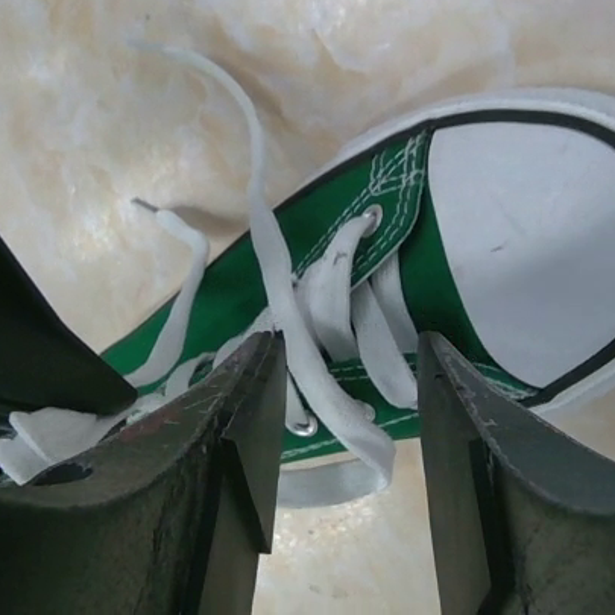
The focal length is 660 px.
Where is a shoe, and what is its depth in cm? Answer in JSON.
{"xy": [507, 227], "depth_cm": 15.6}
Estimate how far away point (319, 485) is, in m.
0.181
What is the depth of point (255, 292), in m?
0.202
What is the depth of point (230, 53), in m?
0.240
